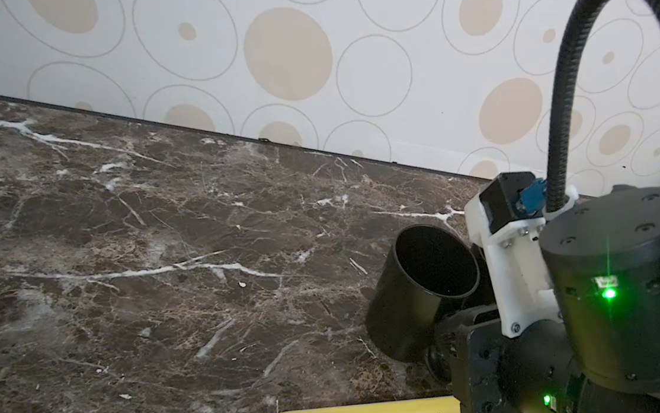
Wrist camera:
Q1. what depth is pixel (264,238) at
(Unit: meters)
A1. About 0.445 meters from the camera.

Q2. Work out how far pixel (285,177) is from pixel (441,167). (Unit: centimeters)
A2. 27.2 centimeters

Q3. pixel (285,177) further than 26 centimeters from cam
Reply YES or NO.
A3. YES

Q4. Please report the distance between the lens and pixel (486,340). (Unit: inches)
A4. Depth: 8.5 inches.

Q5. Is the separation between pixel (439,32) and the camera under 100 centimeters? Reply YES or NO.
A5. YES

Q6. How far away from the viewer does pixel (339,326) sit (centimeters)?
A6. Roughly 38.0 centimeters.

